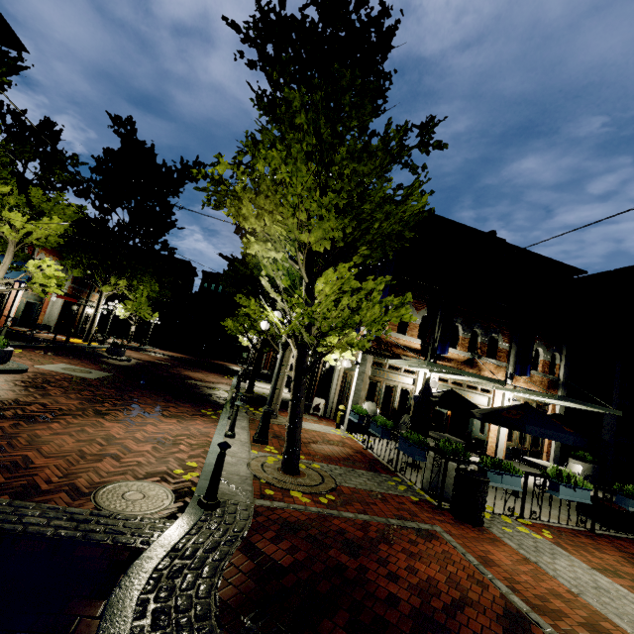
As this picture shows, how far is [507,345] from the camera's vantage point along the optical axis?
14617 millimetres

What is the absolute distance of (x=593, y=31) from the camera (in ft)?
258

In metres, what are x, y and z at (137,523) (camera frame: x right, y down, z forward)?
(-2.19, 2.51, 3.86)

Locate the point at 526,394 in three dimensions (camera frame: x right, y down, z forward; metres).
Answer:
(8.87, 3.29, 13.41)

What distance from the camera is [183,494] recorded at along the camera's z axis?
4.84m

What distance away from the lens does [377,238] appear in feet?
22.1

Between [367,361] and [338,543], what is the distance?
8876mm

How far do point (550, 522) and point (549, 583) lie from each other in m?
3.23

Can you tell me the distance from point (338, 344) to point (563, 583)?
4.72 m

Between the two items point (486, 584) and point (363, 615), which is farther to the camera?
point (486, 584)

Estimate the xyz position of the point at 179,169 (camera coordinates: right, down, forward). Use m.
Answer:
(-11.26, -12.07, 26.02)

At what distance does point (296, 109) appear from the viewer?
5.46m

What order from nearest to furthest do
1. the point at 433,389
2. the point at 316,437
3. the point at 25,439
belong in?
the point at 25,439 < the point at 316,437 < the point at 433,389

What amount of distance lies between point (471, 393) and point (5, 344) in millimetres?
17372

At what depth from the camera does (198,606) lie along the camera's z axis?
111 inches

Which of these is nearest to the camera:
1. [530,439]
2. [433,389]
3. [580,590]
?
[580,590]

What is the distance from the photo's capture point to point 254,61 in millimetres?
6328

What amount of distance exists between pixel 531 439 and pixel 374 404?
8.07 m

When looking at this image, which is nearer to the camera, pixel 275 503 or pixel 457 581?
pixel 457 581

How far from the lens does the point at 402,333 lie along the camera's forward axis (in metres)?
13.7

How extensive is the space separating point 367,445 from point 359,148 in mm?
8605

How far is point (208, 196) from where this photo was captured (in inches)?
274

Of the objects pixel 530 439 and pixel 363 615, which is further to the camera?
pixel 530 439
